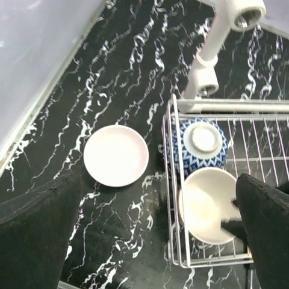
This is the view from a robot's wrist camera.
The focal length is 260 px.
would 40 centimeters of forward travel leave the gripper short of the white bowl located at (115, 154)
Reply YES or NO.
NO
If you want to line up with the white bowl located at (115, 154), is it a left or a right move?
left
